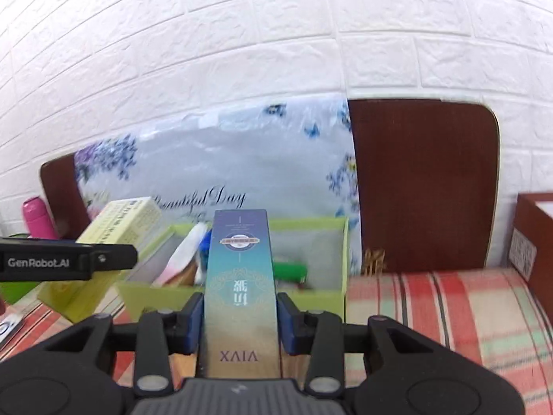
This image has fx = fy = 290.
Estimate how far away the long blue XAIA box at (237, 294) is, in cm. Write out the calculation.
Physical size ≈ 3.1 cm
Edges: (204, 295), (275, 293)
Size in the image = √((275 − 204)² + (295 − 293)²) = 71 px
Distance = focal length × physical size ÷ size in the image = 290 × 3.1 ÷ 71 = 12.7 cm
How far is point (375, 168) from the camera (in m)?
0.341
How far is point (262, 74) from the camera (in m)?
0.355
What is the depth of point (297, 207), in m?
0.396
